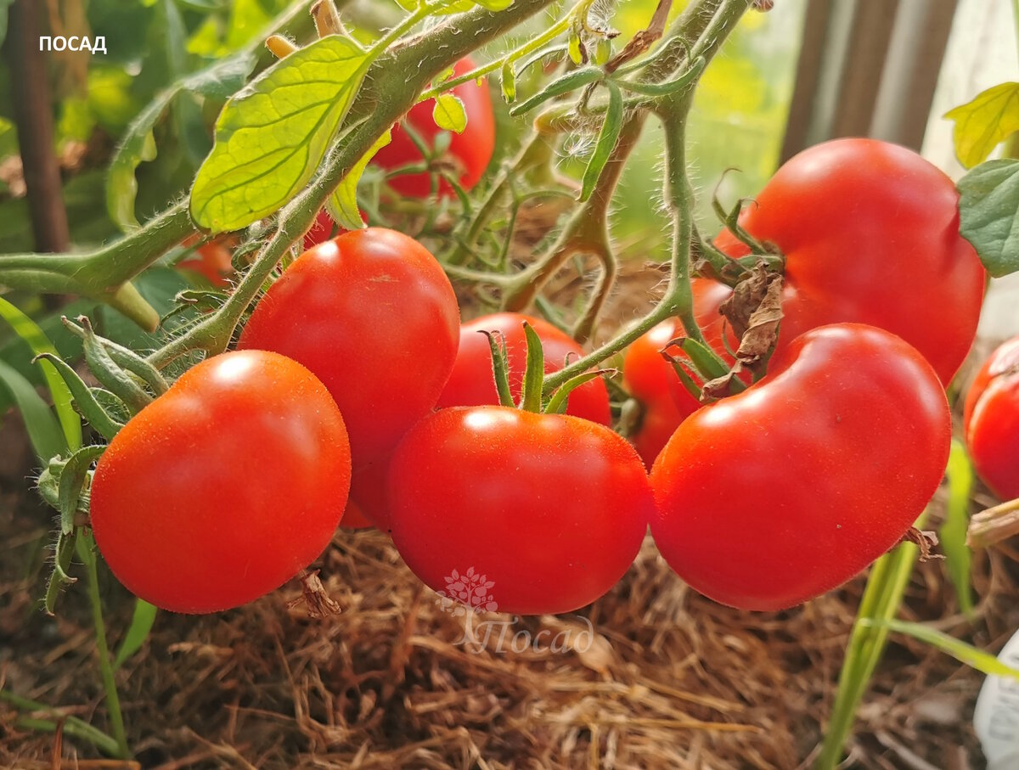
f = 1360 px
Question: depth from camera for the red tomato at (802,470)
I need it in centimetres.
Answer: 29.7 centimetres

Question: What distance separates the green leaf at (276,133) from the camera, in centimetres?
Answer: 28.3 centimetres

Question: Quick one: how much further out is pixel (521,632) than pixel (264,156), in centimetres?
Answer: 15.7 centimetres

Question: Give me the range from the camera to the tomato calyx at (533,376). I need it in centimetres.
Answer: 32.6 centimetres

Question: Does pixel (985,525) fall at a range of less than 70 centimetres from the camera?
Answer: yep

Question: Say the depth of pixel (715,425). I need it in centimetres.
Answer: 30.9 centimetres

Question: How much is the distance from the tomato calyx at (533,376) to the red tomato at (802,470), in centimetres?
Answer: 6.8 centimetres

